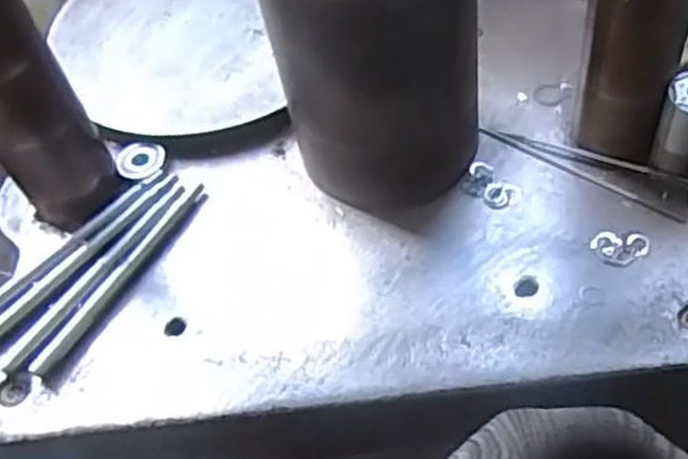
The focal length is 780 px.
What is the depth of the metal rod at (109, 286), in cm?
51.7
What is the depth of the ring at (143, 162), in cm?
57.7
